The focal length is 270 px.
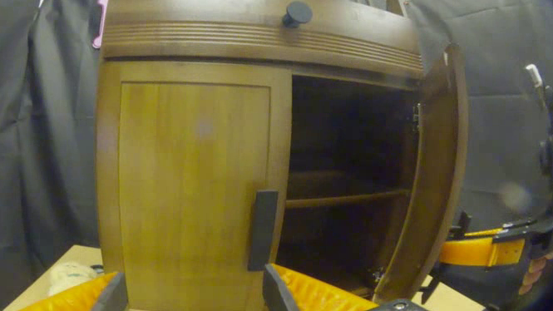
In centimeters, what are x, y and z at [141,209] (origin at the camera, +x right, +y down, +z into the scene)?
(-19.5, 9.7, 35.2)

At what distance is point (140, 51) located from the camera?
316mm

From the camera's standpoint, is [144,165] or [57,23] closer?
[144,165]

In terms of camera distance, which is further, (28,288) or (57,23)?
(57,23)

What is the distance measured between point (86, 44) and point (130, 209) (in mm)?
1090

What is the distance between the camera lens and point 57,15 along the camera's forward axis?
0.814m

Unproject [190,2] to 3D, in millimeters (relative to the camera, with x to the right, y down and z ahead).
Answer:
(-114, -268, 331)

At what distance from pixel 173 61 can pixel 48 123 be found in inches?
39.17

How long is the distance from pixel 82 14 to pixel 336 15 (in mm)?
1233

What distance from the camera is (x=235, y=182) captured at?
15.45 inches

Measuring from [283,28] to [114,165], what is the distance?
360mm

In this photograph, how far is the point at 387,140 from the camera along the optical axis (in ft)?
2.033

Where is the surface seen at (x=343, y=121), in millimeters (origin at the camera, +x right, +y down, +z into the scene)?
(218, -115, 832)

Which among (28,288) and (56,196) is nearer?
(28,288)

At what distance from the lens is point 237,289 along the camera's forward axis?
432 millimetres

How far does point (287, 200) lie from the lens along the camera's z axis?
44.0 centimetres

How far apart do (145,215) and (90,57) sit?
1.044 metres

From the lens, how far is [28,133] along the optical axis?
2.608 ft

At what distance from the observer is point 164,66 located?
1.086 ft

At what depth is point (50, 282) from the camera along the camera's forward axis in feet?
1.601

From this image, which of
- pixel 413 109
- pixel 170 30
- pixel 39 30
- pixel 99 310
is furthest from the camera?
pixel 39 30

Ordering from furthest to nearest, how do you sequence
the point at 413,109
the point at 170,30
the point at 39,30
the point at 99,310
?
the point at 39,30 → the point at 413,109 → the point at 170,30 → the point at 99,310

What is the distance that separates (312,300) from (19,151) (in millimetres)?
1300
